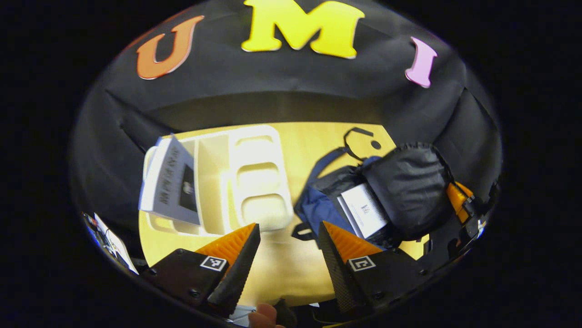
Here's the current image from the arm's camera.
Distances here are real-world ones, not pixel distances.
Please compute the straight-line distance between pixel (252,89) and pixel (364,127). Answer: 52.1 cm
Which is farther away in this picture, pixel (249,128) or pixel (252,89)? Answer: pixel (252,89)
Distance of pixel (192,249) from the lens? Answer: 27.4 cm
At what distance from the camera does pixel (364,127) appear? Answer: 59.9 cm
Estimate the distance from the camera to pixel (215,173). Answer: 36.7 cm
Estimate the distance that separates pixel (192,249) and pixel (345,135). Answer: 71.3 cm
Which sits further from the lens, pixel (345,135) or pixel (272,154)? Answer: pixel (345,135)
